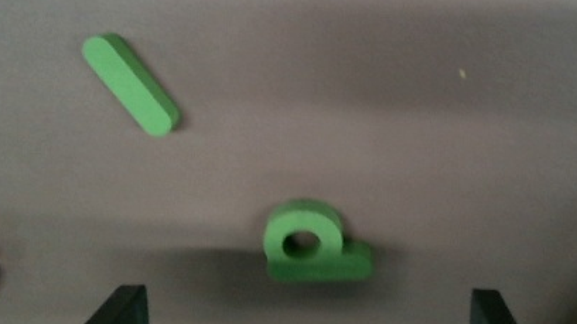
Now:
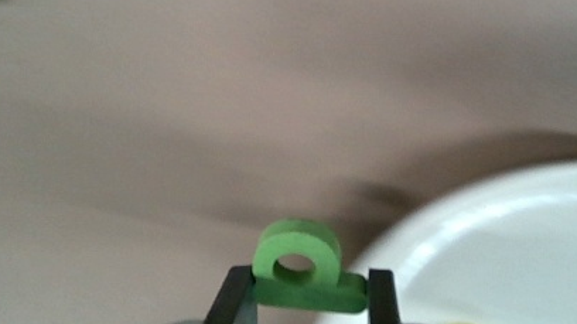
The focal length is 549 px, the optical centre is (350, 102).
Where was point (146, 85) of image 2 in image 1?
[358, 196]
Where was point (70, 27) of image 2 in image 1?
[267, 146]
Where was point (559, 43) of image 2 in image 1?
out of view
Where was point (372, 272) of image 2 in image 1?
on the gripper
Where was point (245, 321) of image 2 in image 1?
on the gripper
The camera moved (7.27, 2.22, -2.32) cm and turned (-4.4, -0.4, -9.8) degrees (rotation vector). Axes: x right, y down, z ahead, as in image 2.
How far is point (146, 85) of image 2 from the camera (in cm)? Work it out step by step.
In image 1: (358, 196)
Lens distortion: small
With the camera's turn undone = (358, 196) rotated by (4.4, 0.4, 9.8) degrees = (349, 154)
Shift in x = 349 − 146 = 203 px
Pixels from centre = 349 − 350 = -1 px
Depth = (focal length × move right − pixels from centre × move ahead) / shift = (549 × 7.27 − (-1) × (-2.32)) / 203 = (3991.23 − 2.32) / 203 = 3988.91 / 203 = 19.6 cm
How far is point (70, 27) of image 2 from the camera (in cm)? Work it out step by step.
In image 1: (267, 146)
Lens distortion: small
With the camera's turn undone = (267, 146) rotated by (4.4, 0.4, 9.8) degrees = (268, 90)
Shift in x = 268 − 70 = 198 px
Pixels from centre = 268 − 350 = -82 px
Depth = (focal length × move right − pixels from centre × move ahead) / shift = (549 × 7.27 − (-82) × (-2.32)) / 198 = (3991.23 − 190.24) / 198 = 3800.99 / 198 = 19.2 cm
